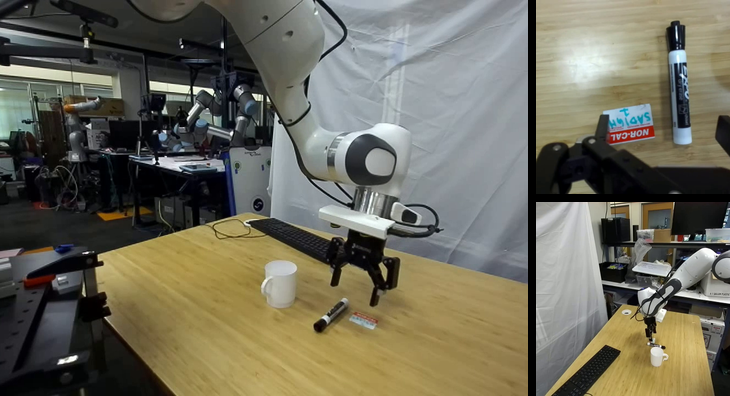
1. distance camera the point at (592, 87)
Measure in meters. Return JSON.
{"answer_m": 0.199}
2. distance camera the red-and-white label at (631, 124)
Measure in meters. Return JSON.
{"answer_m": 0.207}
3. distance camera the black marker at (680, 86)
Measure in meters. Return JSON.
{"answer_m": 0.191}
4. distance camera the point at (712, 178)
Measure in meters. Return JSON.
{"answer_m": 0.090}
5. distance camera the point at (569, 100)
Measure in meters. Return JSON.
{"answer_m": 0.199}
